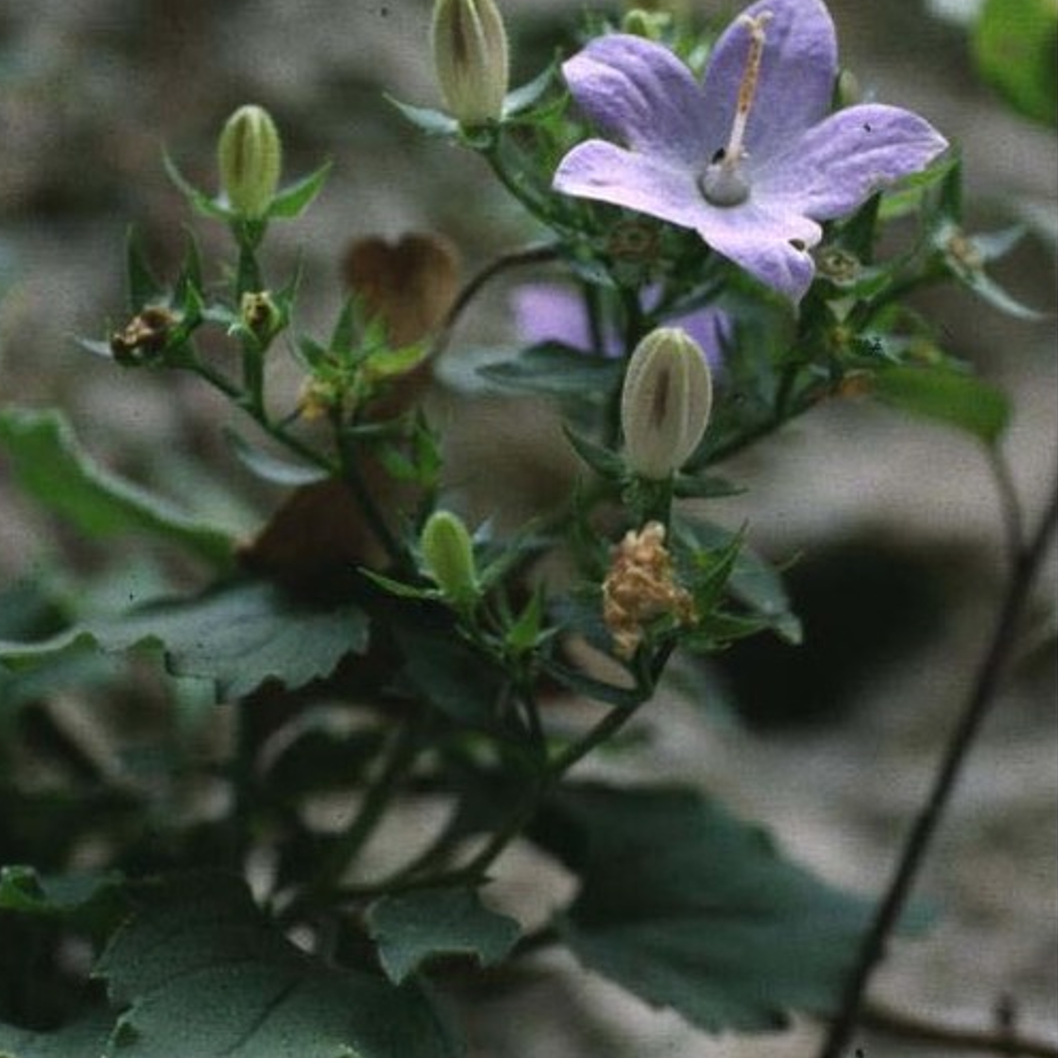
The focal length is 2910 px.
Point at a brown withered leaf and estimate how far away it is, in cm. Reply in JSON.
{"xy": [406, 318], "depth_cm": 29.3}
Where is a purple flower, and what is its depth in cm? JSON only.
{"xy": [739, 137], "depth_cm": 25.8}
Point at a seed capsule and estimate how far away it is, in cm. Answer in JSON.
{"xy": [664, 402], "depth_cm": 24.9}
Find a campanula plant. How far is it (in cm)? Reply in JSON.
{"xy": [374, 647], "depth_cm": 29.0}
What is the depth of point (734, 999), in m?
0.289
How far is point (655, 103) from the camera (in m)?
0.261
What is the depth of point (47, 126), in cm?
41.5
